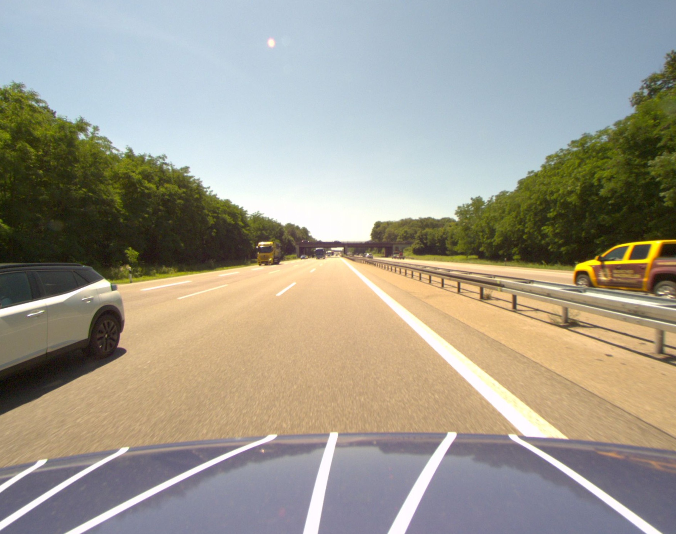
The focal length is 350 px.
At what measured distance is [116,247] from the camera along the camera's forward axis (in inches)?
1284

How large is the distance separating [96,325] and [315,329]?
4.04 m

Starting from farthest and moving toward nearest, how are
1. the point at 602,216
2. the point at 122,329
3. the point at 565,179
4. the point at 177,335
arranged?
the point at 565,179 > the point at 602,216 > the point at 177,335 > the point at 122,329

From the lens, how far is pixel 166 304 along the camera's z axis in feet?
41.3

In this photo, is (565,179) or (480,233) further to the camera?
(480,233)

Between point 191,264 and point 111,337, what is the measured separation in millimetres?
47321

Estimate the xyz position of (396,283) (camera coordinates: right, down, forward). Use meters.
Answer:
(2.92, 0.83, 17.43)

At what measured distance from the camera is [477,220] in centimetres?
6377

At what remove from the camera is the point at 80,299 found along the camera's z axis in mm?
5268

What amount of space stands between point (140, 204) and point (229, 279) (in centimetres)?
1934

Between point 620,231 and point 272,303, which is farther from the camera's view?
point 620,231

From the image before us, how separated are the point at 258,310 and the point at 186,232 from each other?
39.7 m

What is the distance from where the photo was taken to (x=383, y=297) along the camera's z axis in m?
12.6

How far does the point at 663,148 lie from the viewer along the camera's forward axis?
27.1 metres

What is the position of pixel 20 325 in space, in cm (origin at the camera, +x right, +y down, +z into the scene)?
(-373, 69, 408)

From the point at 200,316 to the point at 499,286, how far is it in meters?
8.15

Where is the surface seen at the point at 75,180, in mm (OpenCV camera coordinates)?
(-20906, -6900, 27436)

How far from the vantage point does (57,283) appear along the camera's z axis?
16.1ft

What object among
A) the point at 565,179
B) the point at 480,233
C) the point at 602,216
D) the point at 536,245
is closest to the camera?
the point at 602,216

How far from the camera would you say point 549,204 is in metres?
45.5

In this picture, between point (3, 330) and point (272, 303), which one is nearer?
point (3, 330)

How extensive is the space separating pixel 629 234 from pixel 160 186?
164 feet

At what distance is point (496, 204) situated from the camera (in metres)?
58.2
